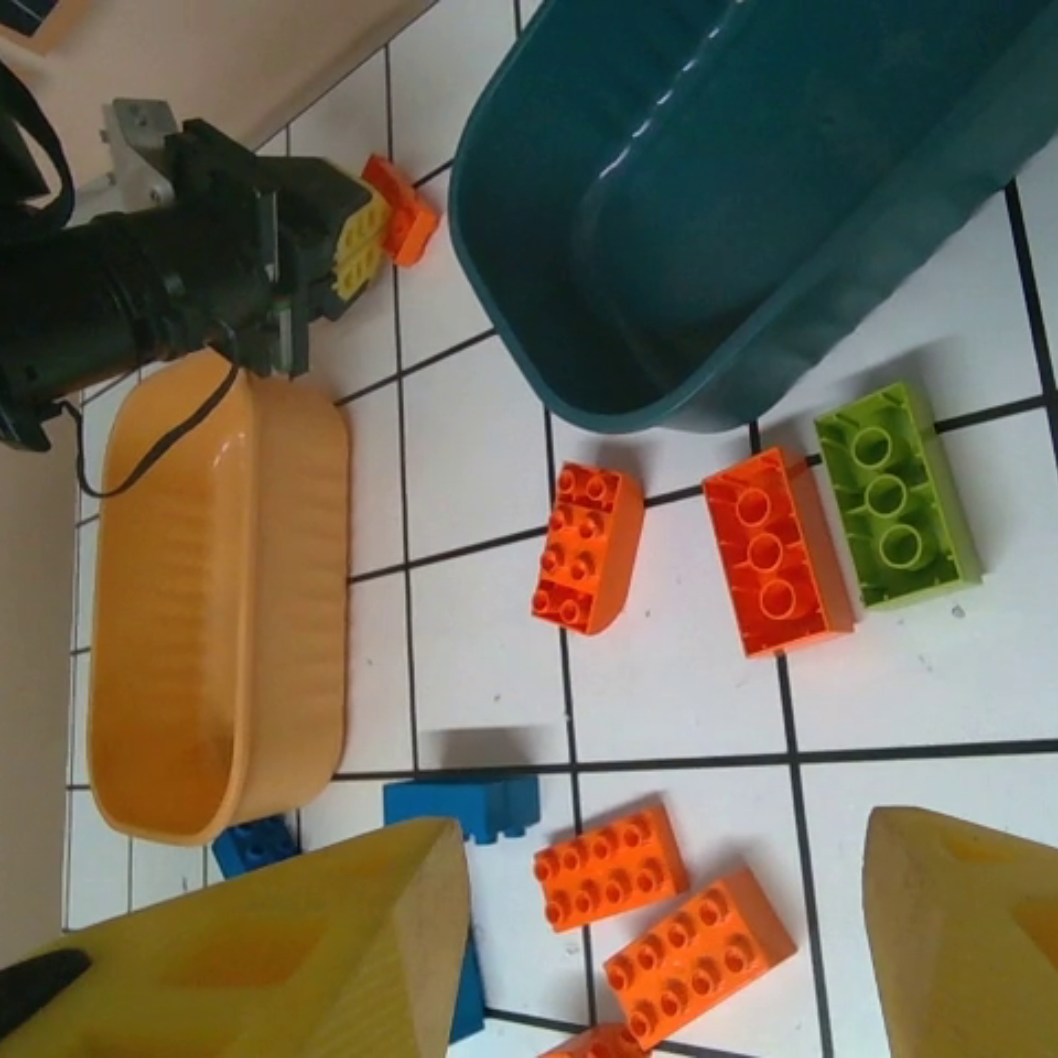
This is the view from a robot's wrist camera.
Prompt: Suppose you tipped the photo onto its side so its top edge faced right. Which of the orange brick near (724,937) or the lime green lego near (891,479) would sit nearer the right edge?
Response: the lime green lego

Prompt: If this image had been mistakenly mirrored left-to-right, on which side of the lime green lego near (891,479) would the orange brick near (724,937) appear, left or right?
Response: right

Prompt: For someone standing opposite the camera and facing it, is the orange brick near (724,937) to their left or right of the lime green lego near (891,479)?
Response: right

